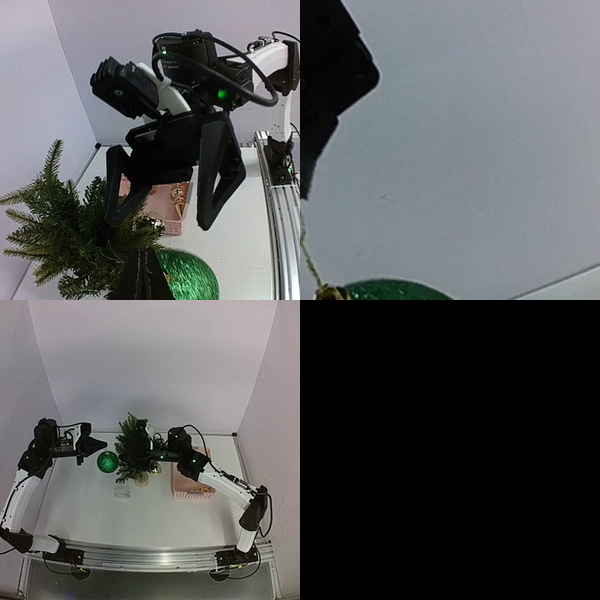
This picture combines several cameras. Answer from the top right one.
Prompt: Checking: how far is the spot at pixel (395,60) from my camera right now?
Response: ~544 millimeters

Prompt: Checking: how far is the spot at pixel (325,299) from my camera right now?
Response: ~109 millimeters

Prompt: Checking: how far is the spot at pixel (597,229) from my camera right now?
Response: ~672 millimeters

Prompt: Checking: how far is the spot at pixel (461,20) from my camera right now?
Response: ~539 millimeters

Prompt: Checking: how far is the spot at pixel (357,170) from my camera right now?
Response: ~584 millimeters

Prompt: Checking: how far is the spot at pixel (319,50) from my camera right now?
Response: ~179 millimeters

